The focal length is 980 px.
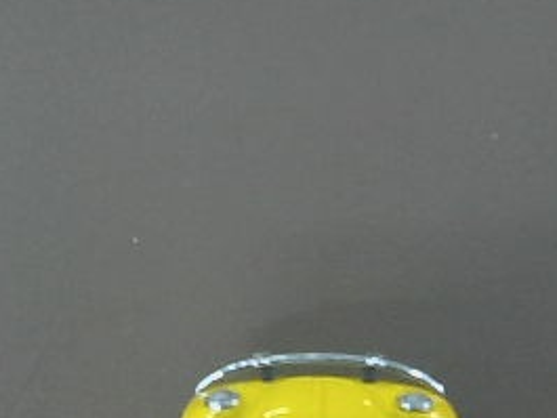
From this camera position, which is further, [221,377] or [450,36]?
[450,36]

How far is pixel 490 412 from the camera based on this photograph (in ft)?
0.614

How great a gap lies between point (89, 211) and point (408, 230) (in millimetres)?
64

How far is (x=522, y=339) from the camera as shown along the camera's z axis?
19.1cm

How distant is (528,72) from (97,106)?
90 millimetres

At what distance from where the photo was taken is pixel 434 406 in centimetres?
15.1

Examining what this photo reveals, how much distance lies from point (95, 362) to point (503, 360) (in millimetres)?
79

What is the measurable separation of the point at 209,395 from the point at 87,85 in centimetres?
8.0

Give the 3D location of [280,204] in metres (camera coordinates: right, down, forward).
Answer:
(0.000, -0.001, 0.197)

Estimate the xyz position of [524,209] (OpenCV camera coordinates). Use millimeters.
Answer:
(49, 0, 198)

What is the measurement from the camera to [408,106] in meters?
0.203

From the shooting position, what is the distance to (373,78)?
0.671 feet

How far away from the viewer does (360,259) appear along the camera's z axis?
19.4 centimetres

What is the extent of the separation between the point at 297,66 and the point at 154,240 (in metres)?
0.047

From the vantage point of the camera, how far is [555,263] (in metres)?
0.195

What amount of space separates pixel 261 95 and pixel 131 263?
44mm

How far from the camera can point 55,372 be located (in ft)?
0.614

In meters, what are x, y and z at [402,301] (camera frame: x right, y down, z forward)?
(0.024, 0.018, 0.192)

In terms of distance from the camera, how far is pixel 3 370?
0.187 meters
